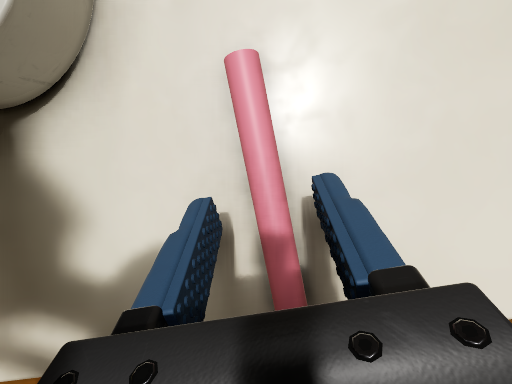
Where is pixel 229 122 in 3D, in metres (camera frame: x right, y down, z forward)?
(-0.016, -0.041, 0.163)

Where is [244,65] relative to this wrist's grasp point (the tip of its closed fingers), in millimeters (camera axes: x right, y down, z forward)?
(-10, -70, 20)

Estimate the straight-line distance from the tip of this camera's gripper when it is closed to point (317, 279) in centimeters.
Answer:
7.1

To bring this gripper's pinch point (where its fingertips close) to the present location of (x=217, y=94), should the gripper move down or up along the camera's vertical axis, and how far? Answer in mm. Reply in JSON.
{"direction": "up", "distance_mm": 63}

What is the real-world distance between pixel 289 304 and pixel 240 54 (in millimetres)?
133

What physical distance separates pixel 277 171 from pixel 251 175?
14 mm

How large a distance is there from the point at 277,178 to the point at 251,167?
0.049ft

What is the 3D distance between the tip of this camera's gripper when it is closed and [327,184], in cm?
3.0

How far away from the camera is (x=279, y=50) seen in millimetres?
158

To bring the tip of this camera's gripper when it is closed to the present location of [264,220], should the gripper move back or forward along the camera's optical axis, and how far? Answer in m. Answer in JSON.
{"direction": "forward", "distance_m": 0.025}

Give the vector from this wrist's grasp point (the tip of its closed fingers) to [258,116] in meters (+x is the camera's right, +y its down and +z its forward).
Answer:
(-0.003, -0.044, 0.022)

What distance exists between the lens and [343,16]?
153 millimetres

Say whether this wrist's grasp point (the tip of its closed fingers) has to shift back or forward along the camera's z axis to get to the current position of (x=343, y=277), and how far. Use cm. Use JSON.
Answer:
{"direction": "back", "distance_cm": 4.5}

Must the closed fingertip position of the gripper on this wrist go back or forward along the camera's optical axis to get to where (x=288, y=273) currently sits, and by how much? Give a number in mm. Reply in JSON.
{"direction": "forward", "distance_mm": 25}

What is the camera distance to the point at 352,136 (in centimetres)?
15.6

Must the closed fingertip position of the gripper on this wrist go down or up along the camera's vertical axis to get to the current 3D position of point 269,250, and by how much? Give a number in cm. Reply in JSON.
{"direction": "down", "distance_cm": 2.6}

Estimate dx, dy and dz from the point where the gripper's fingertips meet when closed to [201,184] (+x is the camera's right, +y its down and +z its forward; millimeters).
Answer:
(-37, -10, 46)

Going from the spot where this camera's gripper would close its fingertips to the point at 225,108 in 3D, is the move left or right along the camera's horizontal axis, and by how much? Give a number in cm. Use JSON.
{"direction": "left", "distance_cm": 2.2}

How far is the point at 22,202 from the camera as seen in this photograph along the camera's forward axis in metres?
0.180

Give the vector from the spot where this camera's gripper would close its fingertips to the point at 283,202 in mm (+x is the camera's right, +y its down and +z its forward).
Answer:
(11, 1, 26)
